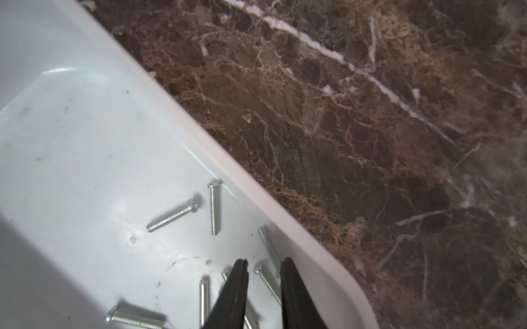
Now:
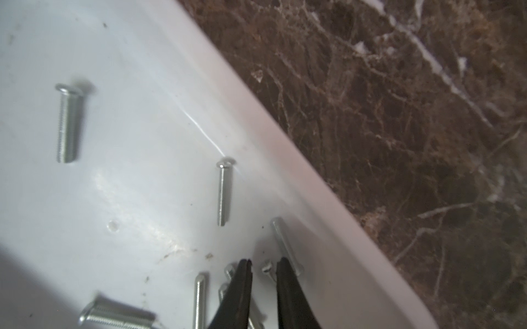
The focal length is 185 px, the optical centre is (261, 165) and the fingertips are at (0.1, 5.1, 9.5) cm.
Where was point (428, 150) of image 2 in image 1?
[396, 166]
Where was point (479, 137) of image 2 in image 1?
[442, 151]
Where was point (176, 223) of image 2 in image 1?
[180, 235]
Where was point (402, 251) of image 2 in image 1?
[385, 256]
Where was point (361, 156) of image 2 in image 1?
[337, 174]
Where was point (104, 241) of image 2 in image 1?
[125, 253]
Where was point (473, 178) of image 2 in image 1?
[443, 187]
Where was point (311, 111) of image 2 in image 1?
[292, 141]
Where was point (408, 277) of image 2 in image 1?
[394, 281]
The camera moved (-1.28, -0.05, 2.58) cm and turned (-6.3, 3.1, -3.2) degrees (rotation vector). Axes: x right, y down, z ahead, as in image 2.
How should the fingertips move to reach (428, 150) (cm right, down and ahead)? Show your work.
In image 1: (396, 166)
Lens distortion: small
Without the rotation = (396, 166) rotated by (6.3, -3.1, 3.2) degrees = (382, 153)
Shift in x = 382 - 428 = -46 px
Pixels from centre = 382 - 261 = 121 px
Depth = (focal length × move right - pixels from centre × move ahead) / shift = (185 × (-1.28) - 121 × 2.58) / (-46) = (-236.8 - 312.18) / (-46) = -548.98 / (-46) = 11.9 cm
Right of the camera = (x - centre x) × depth / focal length = (428 - 261) × 11.9 / 185 = 10.7 cm
Down from the camera = (y - centre y) × depth / focal length = (150 - 165) × 11.9 / 185 = -1.0 cm
Offset = (right, down, depth) - fingertips = (10.7, -1.0, 11.9) - (0.1, 5.1, 9.5) = (10.6, -6.1, 2.4) cm
If I closed now, would that point be between the fingertips? no
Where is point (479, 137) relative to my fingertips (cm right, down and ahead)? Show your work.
In image 1: (442, 151)
Lens distortion: small
Without the rotation = (442, 151) rotated by (6.3, -3.1, 3.2) degrees = (426, 141)
Shift in x = 426 - 479 = -53 px
Pixels from centre = 426 - 261 = 165 px
Depth = (focal length × move right - pixels from centre × move ahead) / shift = (185 × (-1.28) - 165 × 2.58) / (-53) = (-236.8 - 425.7) / (-53) = -662.5 / (-53) = 12.5 cm
Right of the camera = (x - centre x) × depth / focal length = (479 - 261) × 12.5 / 185 = 14.7 cm
Down from the camera = (y - centre y) × depth / focal length = (137 - 165) × 12.5 / 185 = -1.9 cm
Offset = (right, down, depth) - fingertips = (14.7, -1.9, 12.5) - (0.1, 5.1, 9.5) = (14.6, -7.0, 3.0) cm
If I closed now, would that point be between the fingertips? no
